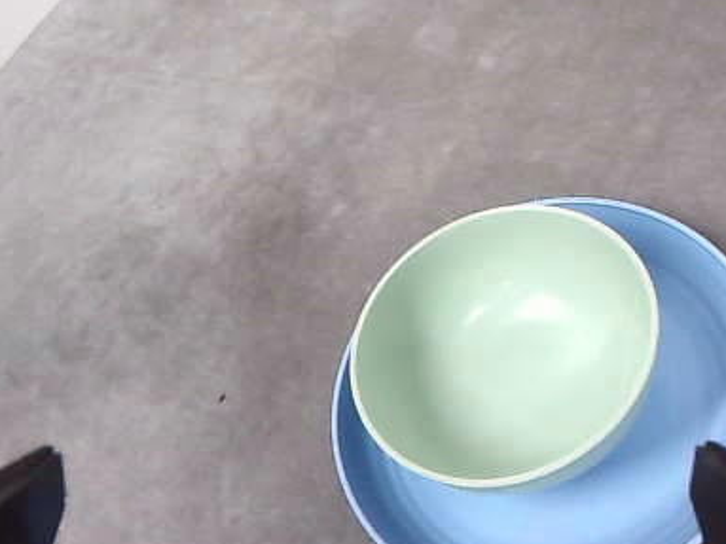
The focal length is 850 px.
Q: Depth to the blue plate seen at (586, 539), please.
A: Around 35.6 cm.
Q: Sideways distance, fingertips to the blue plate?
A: 8.6 cm to the right.
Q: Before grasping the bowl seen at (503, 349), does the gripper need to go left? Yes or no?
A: No.
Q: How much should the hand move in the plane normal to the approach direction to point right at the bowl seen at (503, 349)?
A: 6.2 cm to the right, then 12.0 cm down.
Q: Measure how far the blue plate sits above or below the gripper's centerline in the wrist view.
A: 16.2 cm down.
